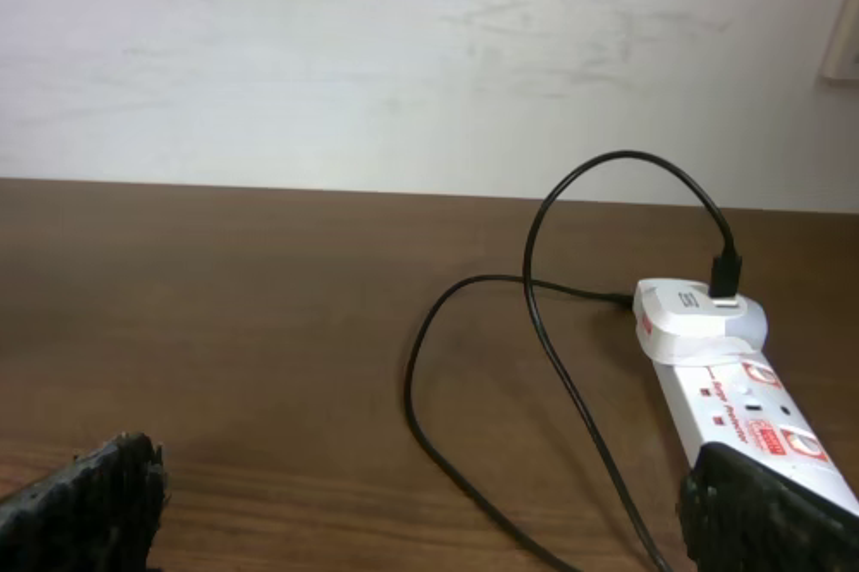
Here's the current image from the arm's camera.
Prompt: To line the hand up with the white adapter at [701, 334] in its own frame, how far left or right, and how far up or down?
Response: Move 16.1 cm to the right and 10.4 cm down.

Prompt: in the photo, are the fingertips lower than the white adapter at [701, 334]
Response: Yes.

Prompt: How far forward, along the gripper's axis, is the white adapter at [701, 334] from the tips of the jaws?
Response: Approximately 21.1 cm.

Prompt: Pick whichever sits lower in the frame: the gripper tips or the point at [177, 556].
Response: The point at [177, 556] is lower in the frame.

